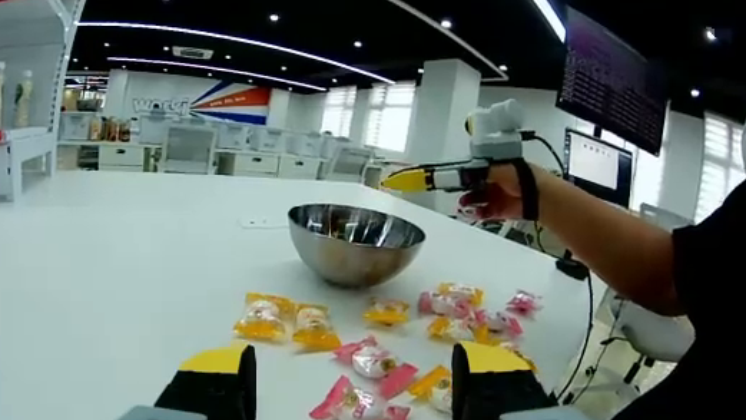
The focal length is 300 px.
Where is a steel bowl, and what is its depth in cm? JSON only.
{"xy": [355, 247], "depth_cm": 34.1}
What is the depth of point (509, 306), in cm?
41.1
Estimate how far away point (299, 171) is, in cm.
275.0
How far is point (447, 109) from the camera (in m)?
4.189
